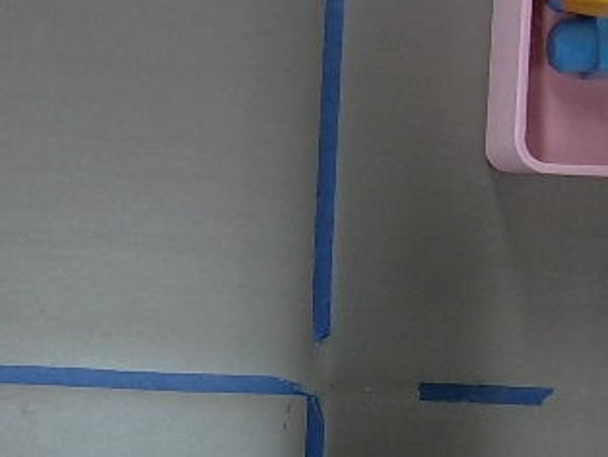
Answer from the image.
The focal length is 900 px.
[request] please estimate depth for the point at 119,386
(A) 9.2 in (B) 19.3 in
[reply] (B)
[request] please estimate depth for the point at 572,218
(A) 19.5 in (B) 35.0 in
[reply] (A)
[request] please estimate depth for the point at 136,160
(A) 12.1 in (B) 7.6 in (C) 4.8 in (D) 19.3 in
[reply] (D)
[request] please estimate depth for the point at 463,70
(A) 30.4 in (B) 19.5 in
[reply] (B)
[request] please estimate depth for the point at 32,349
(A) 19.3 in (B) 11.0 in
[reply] (A)
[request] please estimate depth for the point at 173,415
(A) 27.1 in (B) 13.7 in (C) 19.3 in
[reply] (C)
